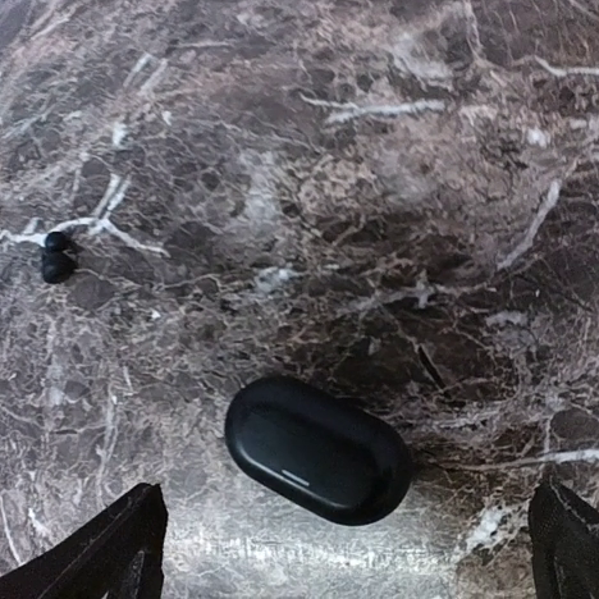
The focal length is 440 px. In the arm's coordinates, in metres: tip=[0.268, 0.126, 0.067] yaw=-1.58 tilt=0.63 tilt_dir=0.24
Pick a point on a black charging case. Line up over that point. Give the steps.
Black charging case: pixel (334, 458)
Where the gripper would land: (368, 478)
Gap right in the image ~ -0.011 m
Gap up in the image ~ 0.006 m
Image right, in the arm's axes = (cos(yaw), sin(yaw)) = (cos(-1.58), sin(-1.58)) = (-0.009, -1.000)
Image up, in the arm's axes = (-sin(yaw), cos(yaw)) = (1.000, -0.009)
Move = gap right * image right + gap up * image up = -0.011 * (-0.009, -1.000) + 0.006 * (1.000, -0.009) = (0.006, 0.011) m
Target = tip + move = (0.268, 0.126) + (0.006, 0.011) = (0.274, 0.137) m
Length of the move = sqrt(0.006**2 + 0.011**2) = 0.013 m
Already lined up (within 0.02 m)? 0.013 < 0.02, so yes
